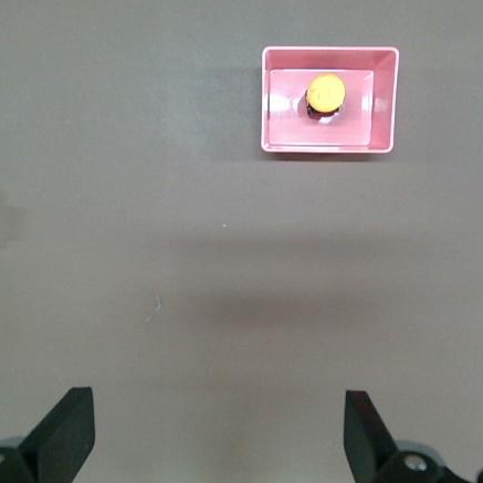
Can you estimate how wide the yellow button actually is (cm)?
4 cm.
